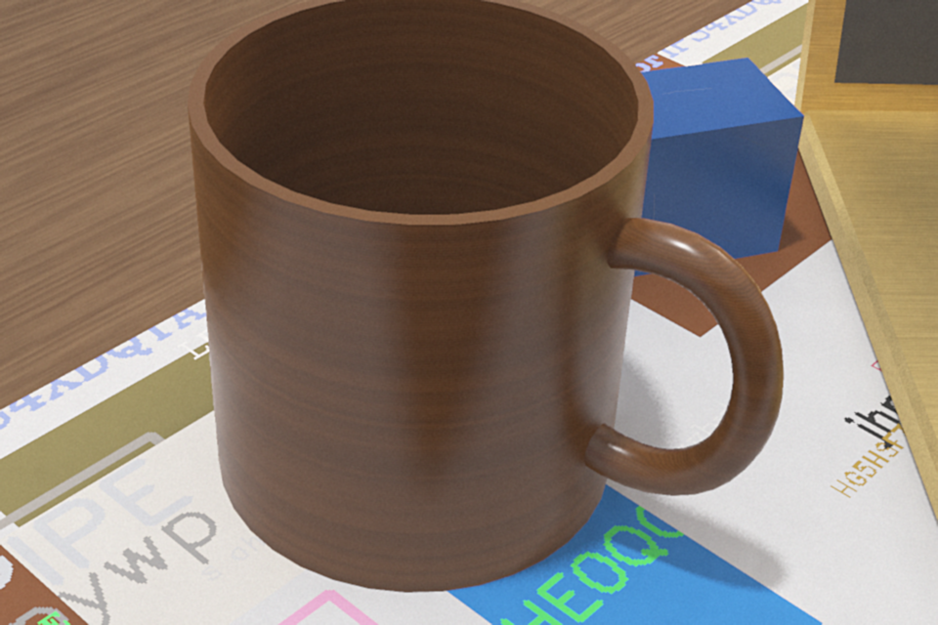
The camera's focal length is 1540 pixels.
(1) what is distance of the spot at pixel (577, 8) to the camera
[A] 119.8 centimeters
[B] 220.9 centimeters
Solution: B
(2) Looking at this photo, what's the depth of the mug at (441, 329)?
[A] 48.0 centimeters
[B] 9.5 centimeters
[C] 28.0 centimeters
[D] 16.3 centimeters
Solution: C
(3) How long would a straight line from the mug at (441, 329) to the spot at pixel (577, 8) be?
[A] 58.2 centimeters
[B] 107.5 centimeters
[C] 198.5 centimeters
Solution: C
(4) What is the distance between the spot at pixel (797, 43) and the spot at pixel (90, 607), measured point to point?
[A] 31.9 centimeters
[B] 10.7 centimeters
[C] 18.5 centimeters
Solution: A
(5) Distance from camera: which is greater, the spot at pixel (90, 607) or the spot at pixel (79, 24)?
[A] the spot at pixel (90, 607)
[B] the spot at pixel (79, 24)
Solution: B
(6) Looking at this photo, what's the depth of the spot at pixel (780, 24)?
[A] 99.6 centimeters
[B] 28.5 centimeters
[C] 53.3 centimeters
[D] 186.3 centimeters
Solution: C
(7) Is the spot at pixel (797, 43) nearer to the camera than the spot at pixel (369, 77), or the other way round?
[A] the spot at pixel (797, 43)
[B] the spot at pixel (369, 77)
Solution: B
